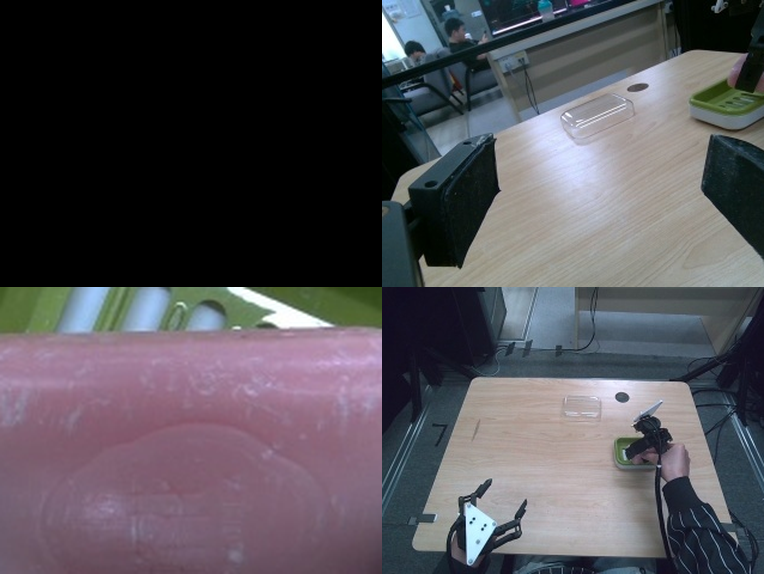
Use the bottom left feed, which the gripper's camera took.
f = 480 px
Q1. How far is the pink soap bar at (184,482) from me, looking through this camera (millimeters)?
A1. 69 mm.

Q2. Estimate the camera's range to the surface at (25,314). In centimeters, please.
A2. 13.2 cm.

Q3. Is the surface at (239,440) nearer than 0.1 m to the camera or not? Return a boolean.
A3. True

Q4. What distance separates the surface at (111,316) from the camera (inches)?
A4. 5.4 in.

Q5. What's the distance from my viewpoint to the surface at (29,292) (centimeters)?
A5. 13.0 cm.

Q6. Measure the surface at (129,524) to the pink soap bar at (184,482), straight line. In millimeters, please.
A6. 10 mm.

